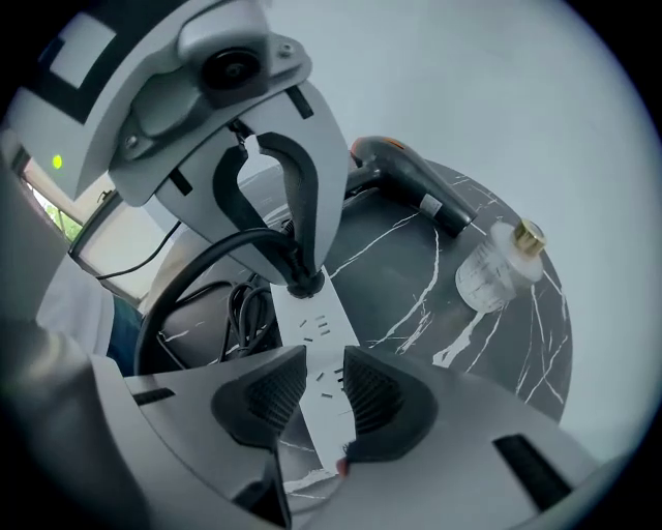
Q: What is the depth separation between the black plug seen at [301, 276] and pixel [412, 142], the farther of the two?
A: Close to 27.4 cm.
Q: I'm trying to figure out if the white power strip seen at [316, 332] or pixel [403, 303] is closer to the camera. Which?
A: Pretty sure it's the white power strip seen at [316, 332].
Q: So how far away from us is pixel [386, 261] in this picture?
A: Roughly 18.5 cm.
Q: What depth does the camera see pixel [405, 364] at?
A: 6.5 cm from the camera.
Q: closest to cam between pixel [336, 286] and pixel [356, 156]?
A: Pixel [336, 286] is in front.
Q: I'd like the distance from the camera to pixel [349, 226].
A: Depth: 22.4 cm.
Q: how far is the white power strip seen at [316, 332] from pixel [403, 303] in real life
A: They're about 9.7 cm apart.
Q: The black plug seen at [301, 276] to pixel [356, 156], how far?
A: Roughly 24.7 cm in a straight line.
